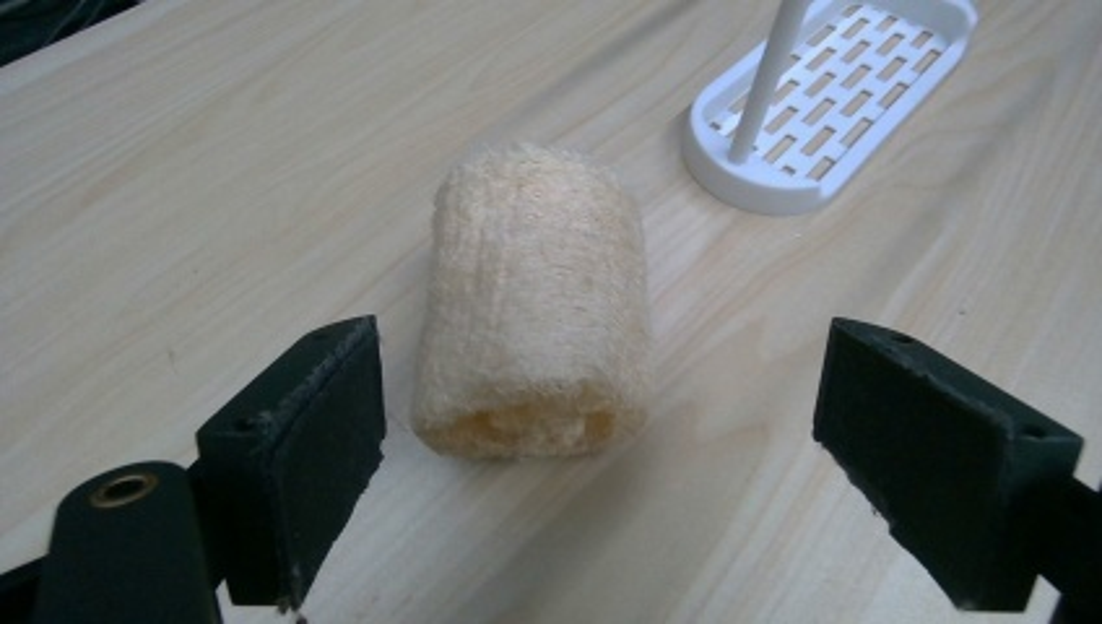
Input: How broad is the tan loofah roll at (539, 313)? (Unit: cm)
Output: Around 5.7 cm.
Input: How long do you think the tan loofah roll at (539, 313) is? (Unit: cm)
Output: Around 8.5 cm.
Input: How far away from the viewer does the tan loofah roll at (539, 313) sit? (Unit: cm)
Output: Around 12.9 cm.
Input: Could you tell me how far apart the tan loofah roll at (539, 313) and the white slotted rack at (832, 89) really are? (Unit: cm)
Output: Around 20.3 cm.
